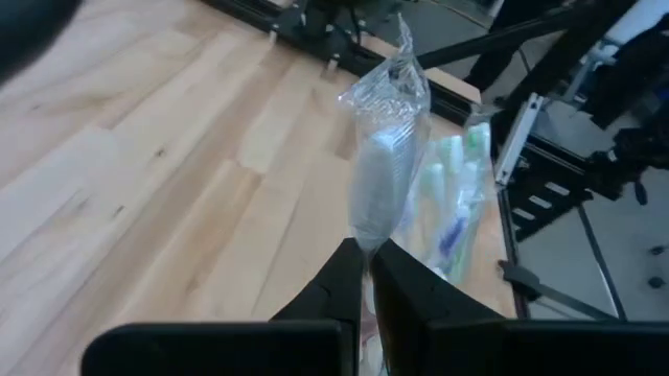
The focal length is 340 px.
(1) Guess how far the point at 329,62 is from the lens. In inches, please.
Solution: The point at 329,62 sits 21.9 inches from the camera.
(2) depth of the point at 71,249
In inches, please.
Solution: The camera is separated from the point at 71,249 by 10.1 inches.
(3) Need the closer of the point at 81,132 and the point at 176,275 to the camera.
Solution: Between the point at 81,132 and the point at 176,275, the one more in the foreground is the point at 176,275.
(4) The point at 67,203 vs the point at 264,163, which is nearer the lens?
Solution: The point at 67,203 and the point at 264,163 differ in depth, and the closer of them is the point at 67,203.
